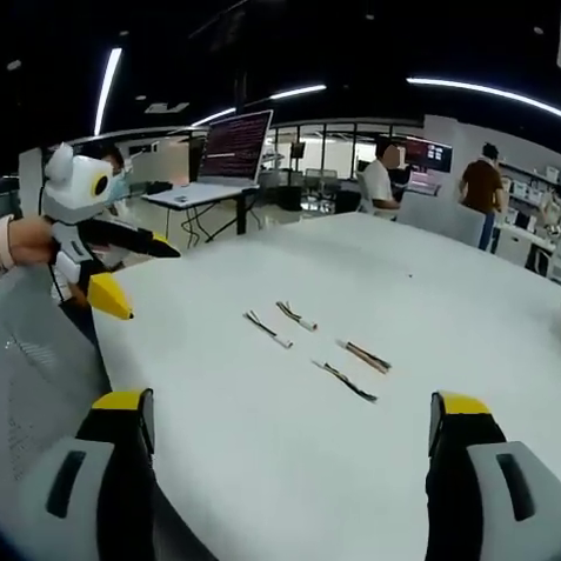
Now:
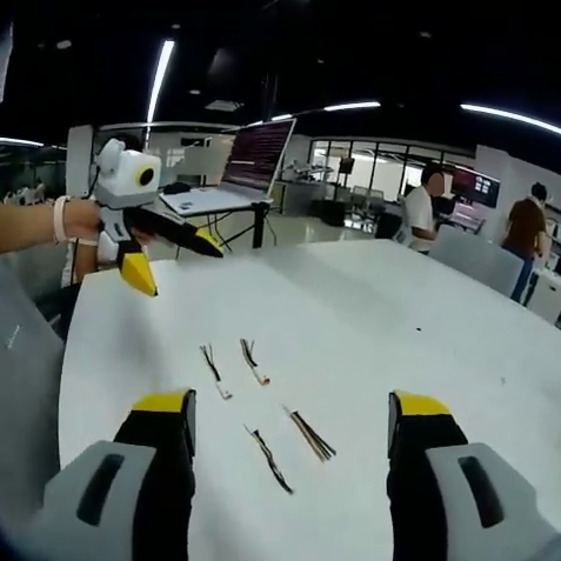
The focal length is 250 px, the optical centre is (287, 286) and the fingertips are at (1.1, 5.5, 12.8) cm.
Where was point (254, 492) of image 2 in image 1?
[347, 409]
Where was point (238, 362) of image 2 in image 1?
[283, 319]
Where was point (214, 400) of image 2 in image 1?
[277, 350]
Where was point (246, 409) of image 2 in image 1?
[308, 351]
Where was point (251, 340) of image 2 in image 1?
[285, 301]
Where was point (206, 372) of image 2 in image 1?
[260, 331]
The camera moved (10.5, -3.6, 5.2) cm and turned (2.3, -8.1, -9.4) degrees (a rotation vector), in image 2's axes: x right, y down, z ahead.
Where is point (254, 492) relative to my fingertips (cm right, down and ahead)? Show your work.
Match in image 1: (347, 409)
Lens distortion: too large to triangulate
Estimated depth ≈ 17.0 cm
Right of the camera ≈ -3.0 cm
Down from the camera ≈ 18.9 cm
Offset = (right, down, depth) − fingertips = (-3.0, 18.9, 17.0) − (1.1, 5.5, 12.8) = (-4.1, 13.4, 4.2) cm
If I closed now, would that point be between the fingertips? no
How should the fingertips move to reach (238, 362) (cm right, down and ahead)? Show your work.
Match in image 1: (283, 319)
Lens distortion: small
Corrected for the turn = (283, 319) rotated by (-2.3, 8.1, 9.4) degrees = (312, 331)
Disparity in x = 312 − 238 = 74 px
Pixels from centre = 312 − 287 = 25 px
Depth = (focal length × move right − pixels from centre × move ahead) ÷ disparity = (250 × 10.5 − 25 × 5.2) ÷ 74 = (2625 − 130) ÷ 74 = 2495 ÷ 74 = 33.7 cm
Right of the camera ≈ -6.9 cm
Down from the camera ≈ 10.7 cm
Offset = (right, down, depth) − fingertips = (-6.9, 10.7, 33.7) − (1.1, 5.5, 12.8) = (-8.0, 5.2, 20.9) cm
If I closed now, would that point be between the fingertips? no
